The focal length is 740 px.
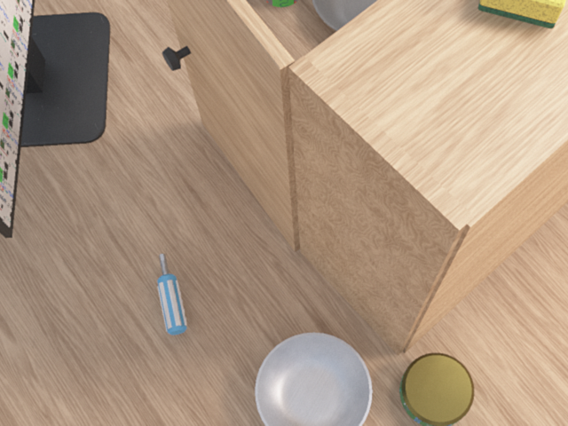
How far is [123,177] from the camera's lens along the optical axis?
3.357 feet

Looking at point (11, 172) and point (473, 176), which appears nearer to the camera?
point (473, 176)

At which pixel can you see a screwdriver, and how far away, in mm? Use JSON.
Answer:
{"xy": [170, 300], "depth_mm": 927}

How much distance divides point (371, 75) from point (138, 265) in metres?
0.51

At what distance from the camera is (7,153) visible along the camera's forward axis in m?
0.90

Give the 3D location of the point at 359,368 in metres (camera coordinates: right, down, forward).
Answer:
(0.091, 0.186, 0.885)

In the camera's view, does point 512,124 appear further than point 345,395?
No

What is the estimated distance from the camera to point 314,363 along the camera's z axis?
2.986 feet

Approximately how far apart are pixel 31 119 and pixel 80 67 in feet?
0.34

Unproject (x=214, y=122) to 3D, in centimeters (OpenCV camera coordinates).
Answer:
(-9.0, -11.7, 95.7)

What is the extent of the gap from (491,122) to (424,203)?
82 millimetres

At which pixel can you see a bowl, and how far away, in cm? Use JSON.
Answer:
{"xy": [313, 383], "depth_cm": 90.1}

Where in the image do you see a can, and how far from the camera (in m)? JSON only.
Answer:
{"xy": [437, 390], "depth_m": 0.861}

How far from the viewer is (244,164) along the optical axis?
0.94 metres

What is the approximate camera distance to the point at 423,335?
36.28 inches

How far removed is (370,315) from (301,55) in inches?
16.25

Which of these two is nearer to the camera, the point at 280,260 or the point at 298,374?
the point at 298,374

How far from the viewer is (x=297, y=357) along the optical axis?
0.91 metres

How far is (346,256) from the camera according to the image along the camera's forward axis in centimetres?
80.4

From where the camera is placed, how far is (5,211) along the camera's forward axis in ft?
2.89
